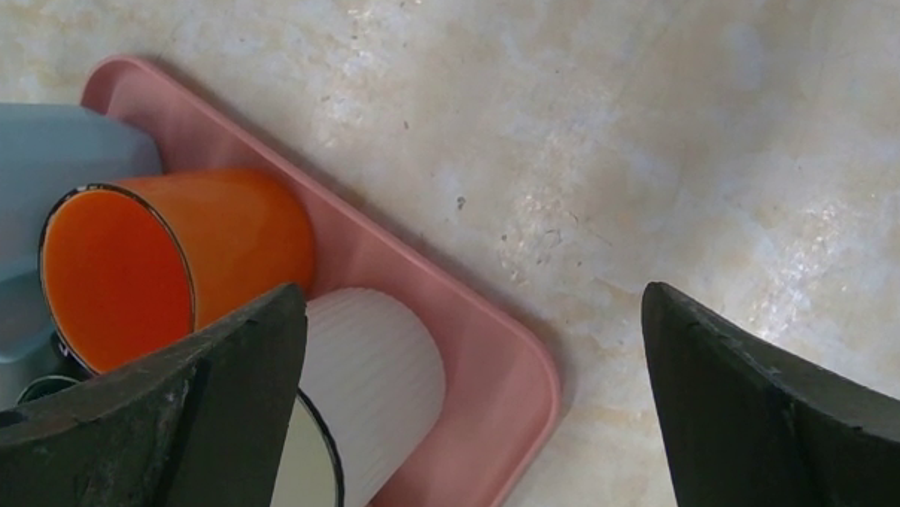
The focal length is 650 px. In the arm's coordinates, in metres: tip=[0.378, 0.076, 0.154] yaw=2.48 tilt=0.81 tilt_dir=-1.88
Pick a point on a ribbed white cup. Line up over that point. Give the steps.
Ribbed white cup: at (373, 400)
Going straight down, the gripper lands at: (587, 218)
Gap right in the picture ≈ -0.070 m
Gap up in the picture ≈ -0.067 m
Picture right, in the arm's axes = (cos(yaw), sin(yaw)) = (cos(2.48), sin(2.48)) = (-0.789, 0.614)
Picture up, in the arm's axes = (-sin(yaw), cos(yaw)) = (-0.614, -0.789)
Move = gap right × picture right + gap up × picture up = -0.070 × (-0.789, 0.614) + (-0.067) × (-0.614, -0.789) = (0.096, 0.010) m
Target = tip + move = (0.378, 0.076) + (0.096, 0.010) = (0.474, 0.086) m
Distance to move = √(0.096² + 0.010²) = 0.097 m
Lined up to begin with (within 0.02 m)? 0.097 ≥ 0.02, so no
